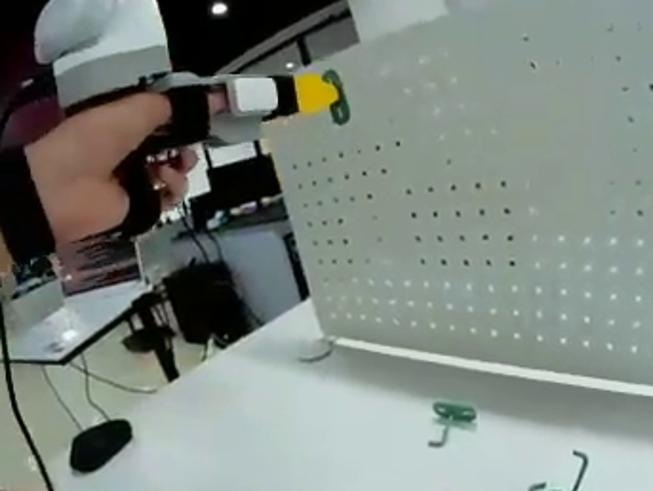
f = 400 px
### What's the additional depth of pixel 259,248 compared with the table @ 324,474 in mm? Roughly is fine. Return JSON.
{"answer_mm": 2148}

### What's the depth of pixel 444,358 in this frame in mm? Roughly is fine. Return JSON.
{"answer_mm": 458}

### Need to know the nearer one: pixel 438,472 or pixel 208,431. Return JSON.
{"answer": "pixel 438,472"}

### Distance, the black mouse @ 101,448 to the table @ 324,474 in mm? Roughly is fine. Return JSON.
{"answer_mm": 290}

### What is the distance between the camera and the black mouse @ 101,448 in mm? Roughly is fine. Return JSON.
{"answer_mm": 391}

